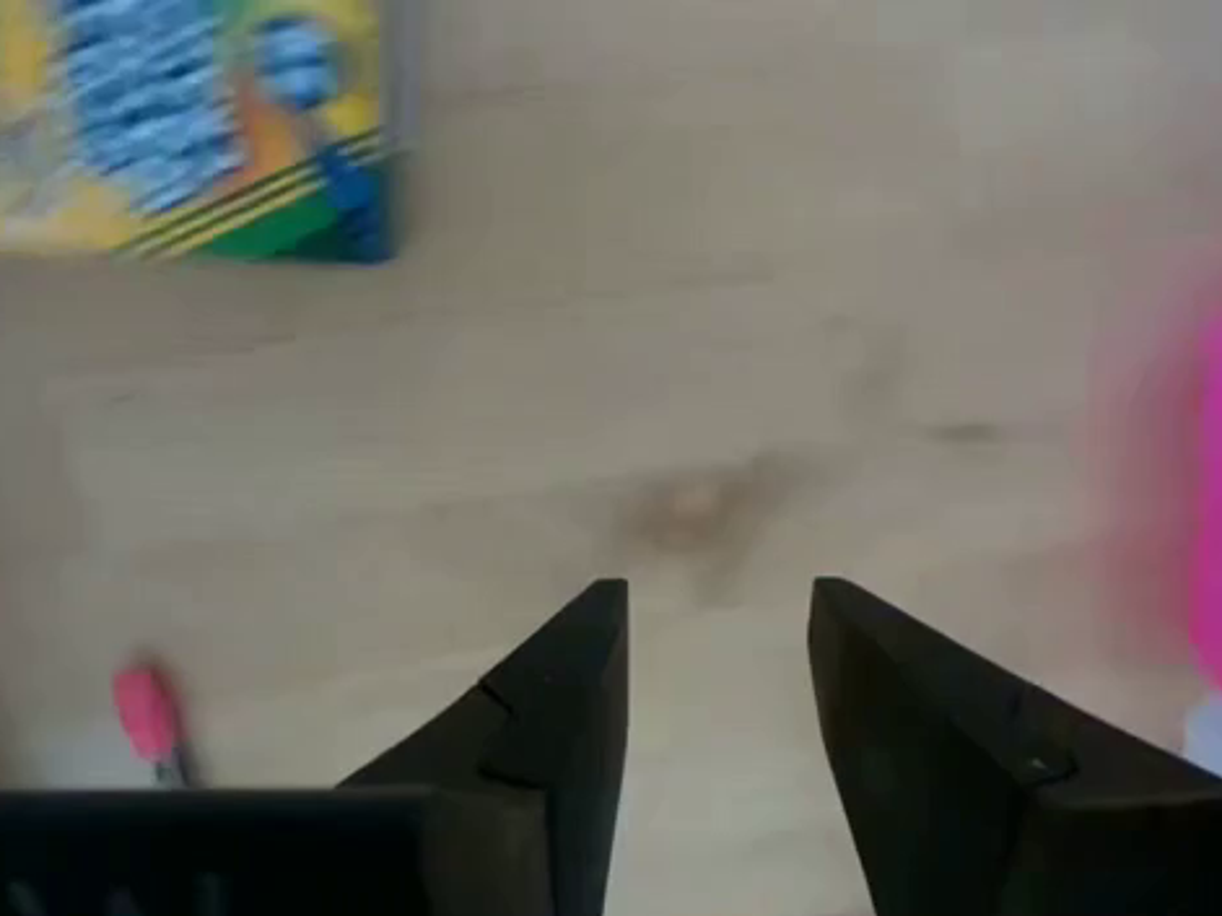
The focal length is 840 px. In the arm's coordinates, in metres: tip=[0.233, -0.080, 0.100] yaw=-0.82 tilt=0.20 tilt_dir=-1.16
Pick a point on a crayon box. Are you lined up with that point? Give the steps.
Crayon box: pixel (112, 118)
Spot straight below the gripper: (591, 374)
Gap right in the picture: about -0.088 m
Gap up in the picture: about 0.060 m
Picture right, in the arm's axes = (cos(yaw), sin(yaw)) = (cos(-0.82), sin(-0.82)) = (0.682, -0.731)
Picture up, in the arm's axes = (-sin(yaw), cos(yaw)) = (0.731, 0.682)
Move = gap right * picture right + gap up * picture up = -0.088 * (0.682, -0.731) + 0.060 * (0.731, 0.682) = (-0.016, 0.105) m
New position = tip + move = (0.233, -0.080) + (-0.016, 0.105) = (0.217, 0.025) m
Length of the move = sqrt((-0.016)^2 + 0.105^2) = 0.106 m
Lined up (within 0.02 m)? 0.106 >= 0.02, so no
